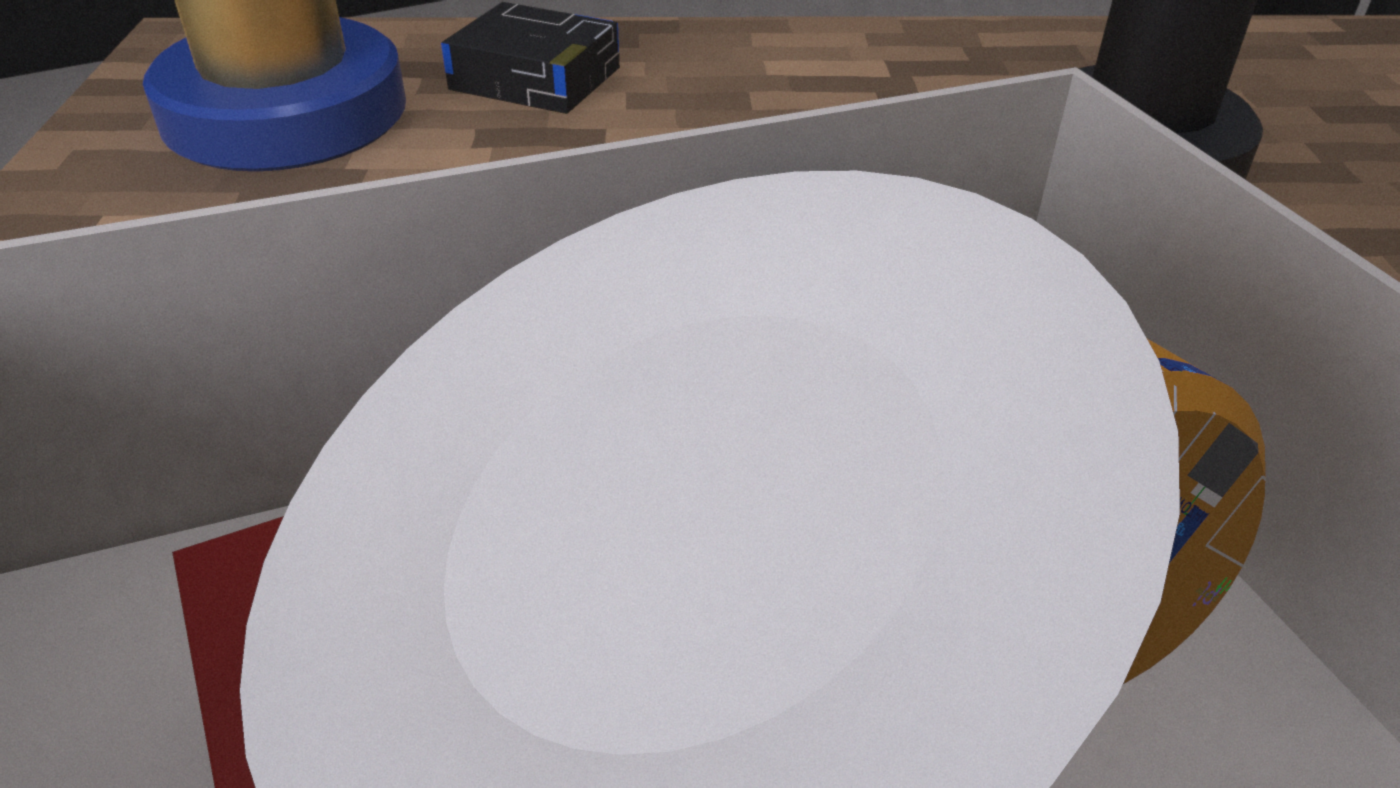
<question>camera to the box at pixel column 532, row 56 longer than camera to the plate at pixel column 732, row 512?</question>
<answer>Yes</answer>
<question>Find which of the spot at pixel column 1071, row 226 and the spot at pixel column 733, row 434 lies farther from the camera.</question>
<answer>The spot at pixel column 1071, row 226</answer>
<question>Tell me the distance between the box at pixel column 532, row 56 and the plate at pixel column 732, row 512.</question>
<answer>44.6 cm</answer>
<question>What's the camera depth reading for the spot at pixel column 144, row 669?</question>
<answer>32.5 cm</answer>
